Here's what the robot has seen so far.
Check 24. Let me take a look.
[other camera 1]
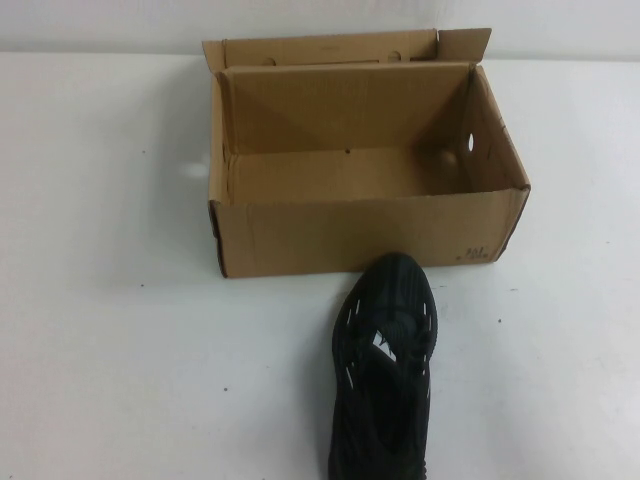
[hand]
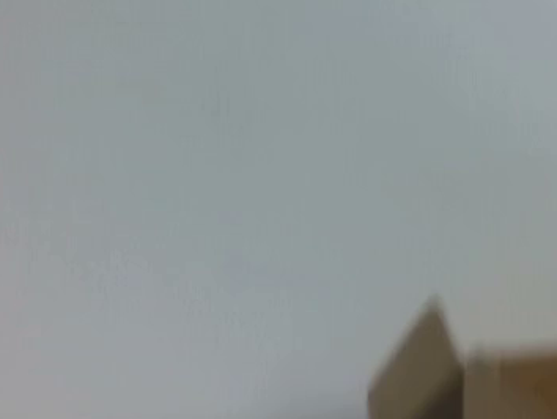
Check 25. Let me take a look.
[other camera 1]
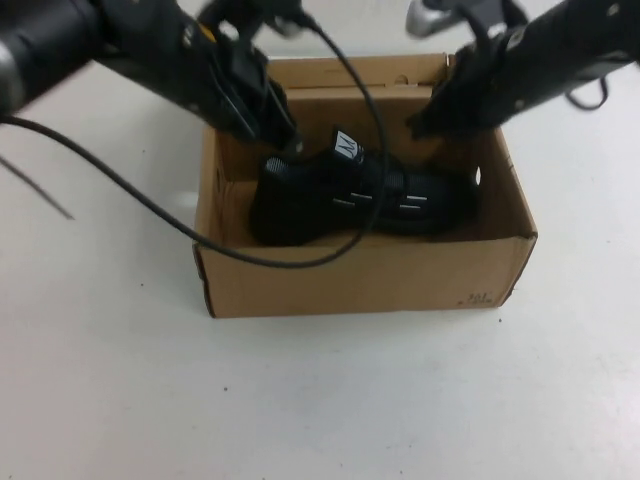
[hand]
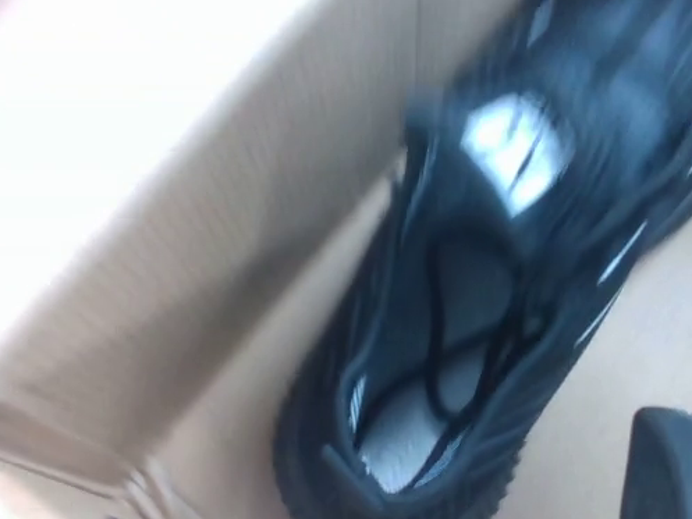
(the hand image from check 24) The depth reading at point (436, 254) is 0.776 metres.
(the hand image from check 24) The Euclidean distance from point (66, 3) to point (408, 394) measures 0.361 metres.
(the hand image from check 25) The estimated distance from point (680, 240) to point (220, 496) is 0.210 metres.
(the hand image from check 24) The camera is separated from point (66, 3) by 0.667 metres.
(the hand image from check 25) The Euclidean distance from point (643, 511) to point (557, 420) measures 0.227 metres.
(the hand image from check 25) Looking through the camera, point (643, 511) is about 0.102 metres away.
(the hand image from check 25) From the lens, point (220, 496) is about 0.319 metres away.
